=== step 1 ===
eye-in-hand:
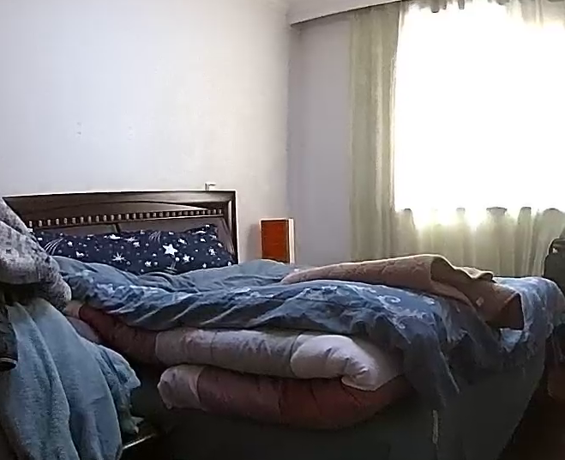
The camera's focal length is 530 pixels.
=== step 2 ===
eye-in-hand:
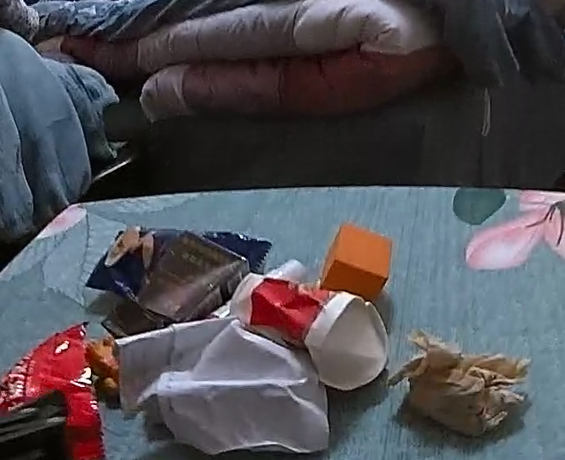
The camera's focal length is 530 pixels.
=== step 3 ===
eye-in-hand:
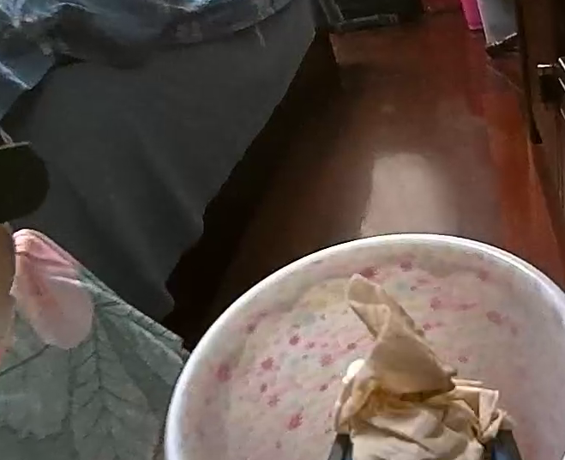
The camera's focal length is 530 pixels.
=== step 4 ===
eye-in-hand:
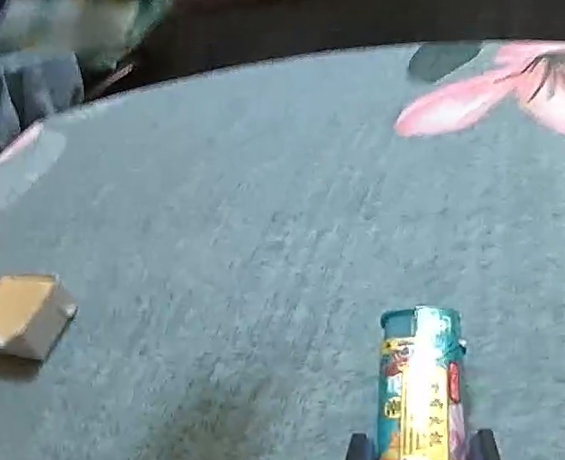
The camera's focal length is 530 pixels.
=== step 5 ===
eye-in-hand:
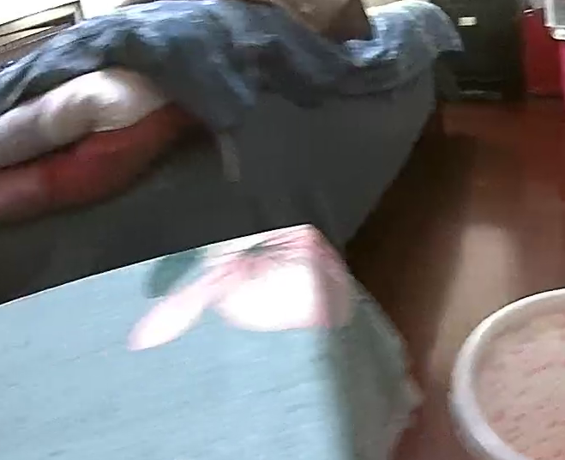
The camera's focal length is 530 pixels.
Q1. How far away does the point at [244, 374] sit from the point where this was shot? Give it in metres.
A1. Roughly 0.29 metres from the viewpoint.

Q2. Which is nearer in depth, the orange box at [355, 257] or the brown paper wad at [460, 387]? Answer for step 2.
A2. The closer one is the brown paper wad.

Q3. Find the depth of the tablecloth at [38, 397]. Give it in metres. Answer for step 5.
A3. Depth: 0.33 metres.

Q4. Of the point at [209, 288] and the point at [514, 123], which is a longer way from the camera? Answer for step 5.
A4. The farther one is the point at [514, 123].

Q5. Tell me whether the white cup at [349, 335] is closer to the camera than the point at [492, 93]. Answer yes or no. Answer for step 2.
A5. Yes.

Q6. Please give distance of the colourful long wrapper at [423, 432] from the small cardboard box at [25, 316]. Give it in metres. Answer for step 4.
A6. That's roughly 0.19 metres.

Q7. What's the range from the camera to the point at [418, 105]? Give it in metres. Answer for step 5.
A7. I'd estimate 1.69 metres.

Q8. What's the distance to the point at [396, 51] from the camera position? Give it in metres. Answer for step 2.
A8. Looks like 0.61 metres.

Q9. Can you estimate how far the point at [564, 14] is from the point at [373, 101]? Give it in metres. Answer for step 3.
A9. Around 1.10 metres, point to point.

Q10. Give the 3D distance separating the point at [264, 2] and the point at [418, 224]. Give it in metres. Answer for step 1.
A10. I get 2.08 metres.

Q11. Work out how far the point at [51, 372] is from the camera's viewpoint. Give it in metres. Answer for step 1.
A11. It's roughly 0.91 metres from the lens.

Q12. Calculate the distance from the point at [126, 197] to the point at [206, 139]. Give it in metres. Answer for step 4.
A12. roughly 0.06 metres

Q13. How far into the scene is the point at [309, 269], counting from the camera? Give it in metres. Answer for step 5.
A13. Maybe 0.39 metres.

